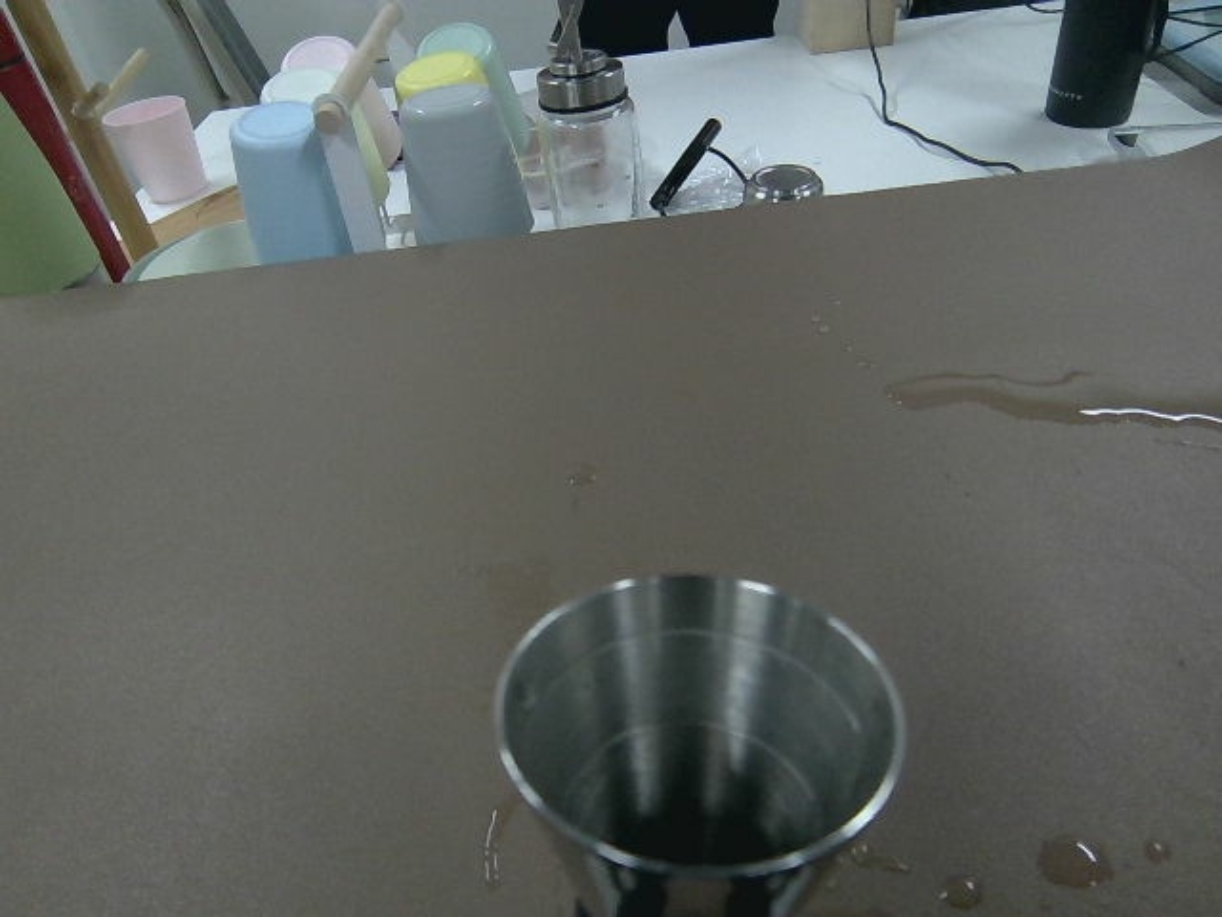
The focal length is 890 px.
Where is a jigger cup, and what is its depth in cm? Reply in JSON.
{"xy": [701, 730], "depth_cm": 19.8}
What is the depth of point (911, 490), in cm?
30.4
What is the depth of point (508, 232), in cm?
53.2
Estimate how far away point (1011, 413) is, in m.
0.328
